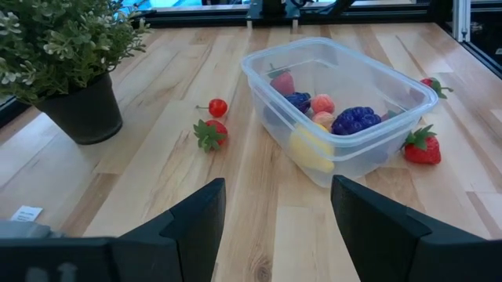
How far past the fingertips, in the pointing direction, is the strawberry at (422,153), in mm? 141
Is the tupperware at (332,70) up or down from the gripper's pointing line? up
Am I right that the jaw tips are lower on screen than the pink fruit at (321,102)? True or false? true
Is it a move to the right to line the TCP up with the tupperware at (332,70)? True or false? true
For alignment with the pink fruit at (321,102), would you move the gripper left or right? right
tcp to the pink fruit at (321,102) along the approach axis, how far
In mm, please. 215
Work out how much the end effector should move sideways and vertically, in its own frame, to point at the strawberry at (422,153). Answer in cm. 16.1 to the right; 4.1 down
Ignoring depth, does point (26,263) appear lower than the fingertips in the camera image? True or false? true
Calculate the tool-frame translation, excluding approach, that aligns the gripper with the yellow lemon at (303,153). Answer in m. 0.037 to the right; 0.035 down
